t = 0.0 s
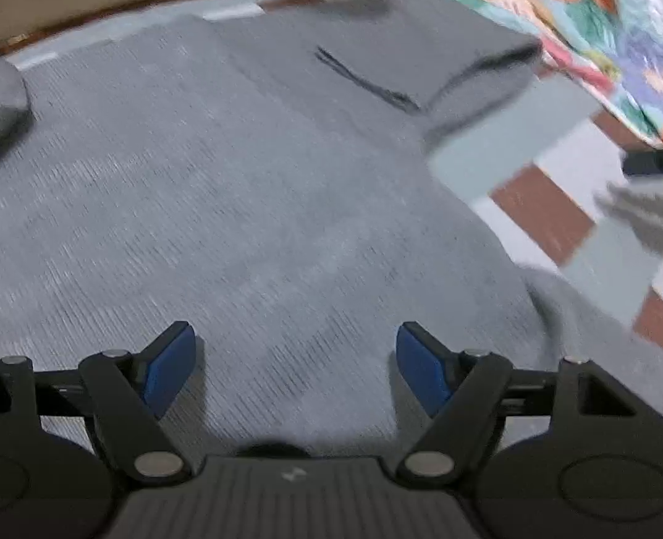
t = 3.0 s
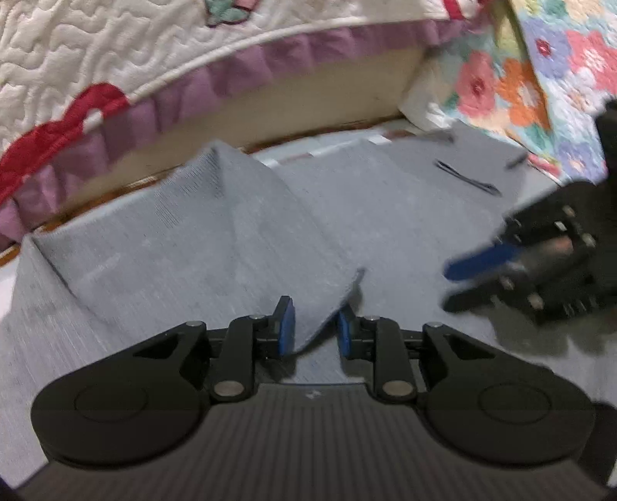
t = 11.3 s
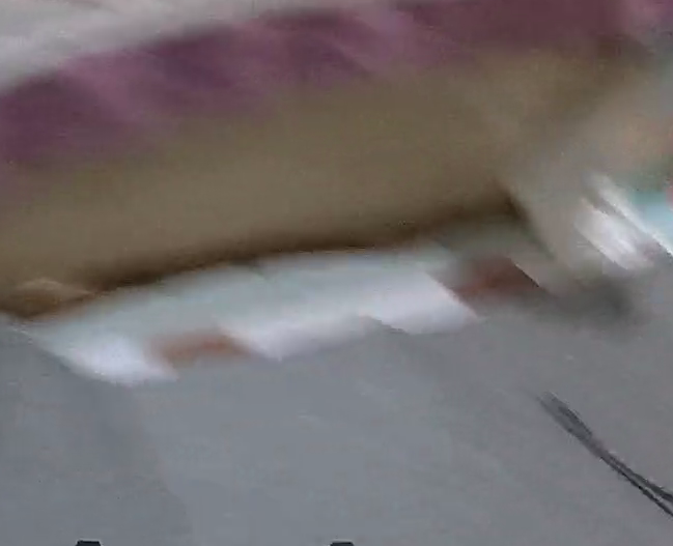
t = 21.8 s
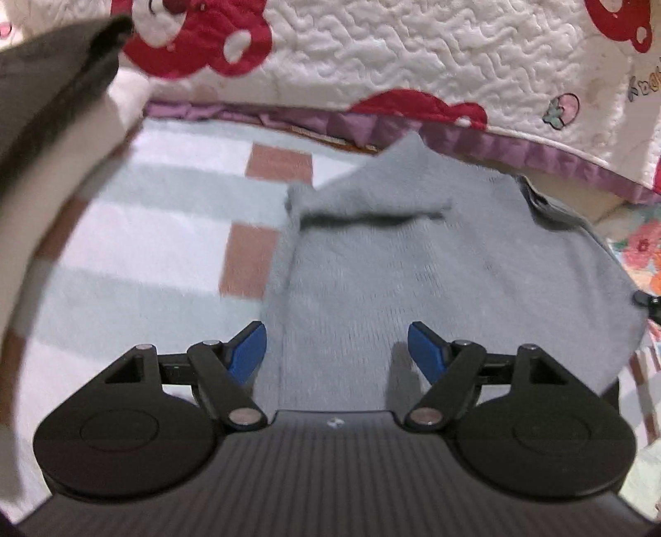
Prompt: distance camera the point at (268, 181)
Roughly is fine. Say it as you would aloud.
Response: Twenty-eight centimetres.

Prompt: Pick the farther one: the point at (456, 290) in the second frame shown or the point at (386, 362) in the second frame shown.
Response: The point at (456, 290) in the second frame shown.

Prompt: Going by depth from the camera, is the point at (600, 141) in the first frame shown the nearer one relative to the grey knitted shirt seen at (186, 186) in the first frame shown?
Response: No.

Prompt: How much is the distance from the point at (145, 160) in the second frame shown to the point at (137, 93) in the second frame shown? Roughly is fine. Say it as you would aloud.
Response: Seven centimetres.

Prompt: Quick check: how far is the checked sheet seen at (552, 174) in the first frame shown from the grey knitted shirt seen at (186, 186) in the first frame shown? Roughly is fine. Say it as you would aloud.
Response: Twenty-six centimetres.

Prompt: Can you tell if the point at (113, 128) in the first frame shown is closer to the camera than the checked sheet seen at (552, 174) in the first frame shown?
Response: Yes.

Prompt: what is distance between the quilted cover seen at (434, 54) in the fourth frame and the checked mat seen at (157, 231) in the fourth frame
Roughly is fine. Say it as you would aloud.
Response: Thirty-three centimetres.

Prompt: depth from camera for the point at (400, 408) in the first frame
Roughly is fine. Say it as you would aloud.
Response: Eighteen centimetres.

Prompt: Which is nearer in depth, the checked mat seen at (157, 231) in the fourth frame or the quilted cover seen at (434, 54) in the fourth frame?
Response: The checked mat.

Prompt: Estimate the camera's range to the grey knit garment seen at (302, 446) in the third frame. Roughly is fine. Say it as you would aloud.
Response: Twenty-six centimetres.

